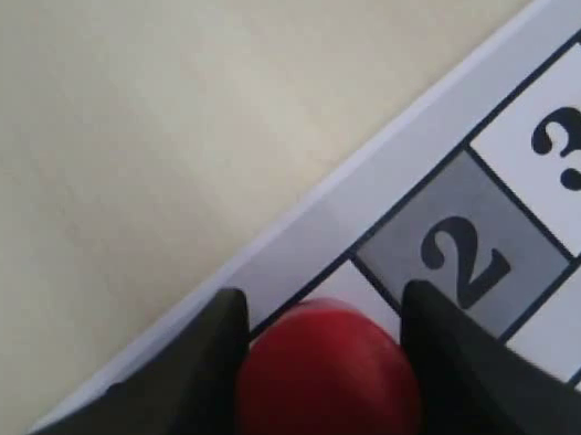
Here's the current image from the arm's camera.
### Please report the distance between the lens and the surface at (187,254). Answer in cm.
roughly 15.5 cm

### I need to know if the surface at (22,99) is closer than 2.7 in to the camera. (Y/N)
N

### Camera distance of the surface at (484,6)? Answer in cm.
roughly 16.1 cm

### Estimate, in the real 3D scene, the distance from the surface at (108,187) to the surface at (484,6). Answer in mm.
roughly 123 mm

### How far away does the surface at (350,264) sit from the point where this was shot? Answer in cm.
roughly 15.4 cm

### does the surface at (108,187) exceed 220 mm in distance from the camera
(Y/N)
N

